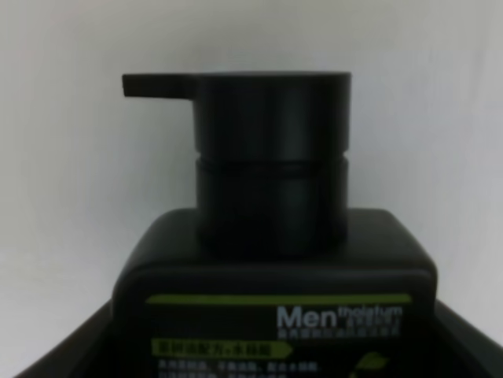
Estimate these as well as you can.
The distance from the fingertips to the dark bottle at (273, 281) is 3.5 cm.
